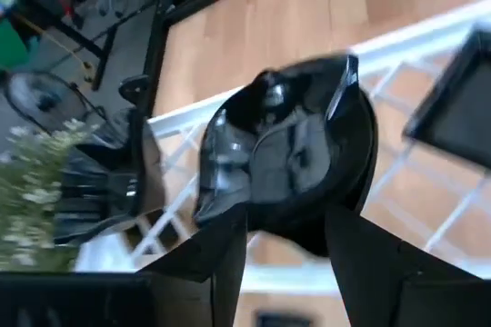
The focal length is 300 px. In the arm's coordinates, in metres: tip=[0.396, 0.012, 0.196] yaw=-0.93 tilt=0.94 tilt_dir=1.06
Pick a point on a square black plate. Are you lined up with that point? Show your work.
Square black plate: pixel (481, 114)
Spot straight below the gripper: (311, 232)
Error right in the picture ≈ 0.076 m
Error up in the picture ≈ 0.045 m
Picture right, in the arm's axes = (cos(yaw), sin(yaw)) = (cos(-0.93), sin(-0.93)) = (0.598, -0.802)
Picture up, in the arm's axes = (-sin(yaw), cos(yaw)) = (0.802, 0.598)
Move = error right · picture right + error up · picture up = 0.076 · (0.598, -0.802) + 0.045 · (0.802, 0.598) = (0.082, -0.034) m
Target = tip + move = (0.396, 0.012) + (0.082, -0.034) = (0.478, -0.022) m
Length of the move = √(0.082² + (-0.034)²) = 0.089 m
Lined up (within 0.02 m)? 0.089 ≥ 0.02, so no
